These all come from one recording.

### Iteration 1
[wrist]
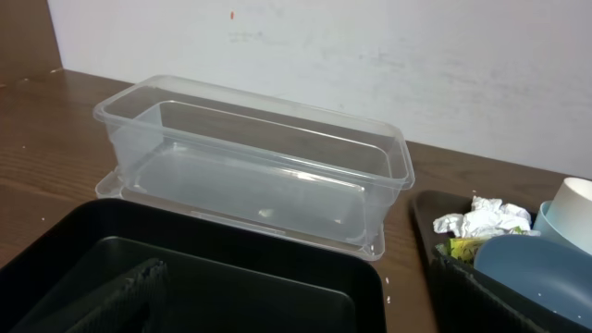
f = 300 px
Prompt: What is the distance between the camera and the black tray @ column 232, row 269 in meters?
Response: Approximately 0.283 m


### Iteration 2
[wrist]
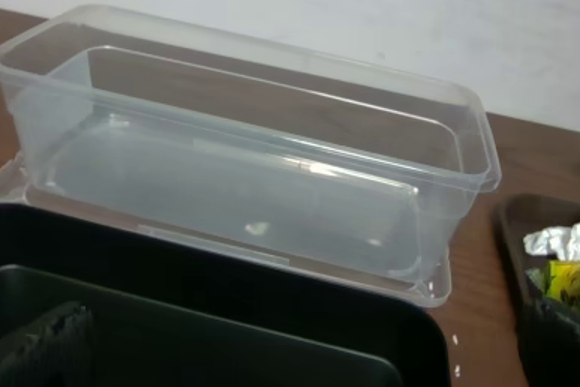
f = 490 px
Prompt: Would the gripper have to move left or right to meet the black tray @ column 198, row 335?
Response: Left


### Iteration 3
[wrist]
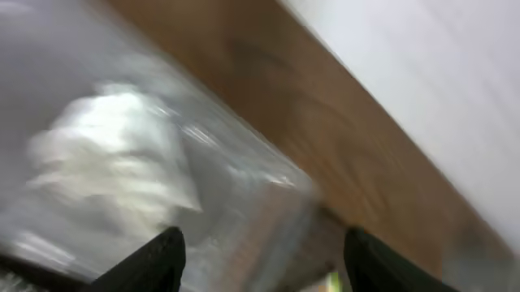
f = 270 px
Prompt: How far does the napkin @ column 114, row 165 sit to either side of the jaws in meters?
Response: 0.141 m to the left

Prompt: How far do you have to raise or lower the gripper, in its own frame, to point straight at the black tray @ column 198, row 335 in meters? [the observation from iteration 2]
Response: 0.141 m down

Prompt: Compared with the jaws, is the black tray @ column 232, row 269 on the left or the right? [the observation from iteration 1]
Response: Left

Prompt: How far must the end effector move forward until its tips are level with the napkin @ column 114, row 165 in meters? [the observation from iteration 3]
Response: Approximately 0.146 m

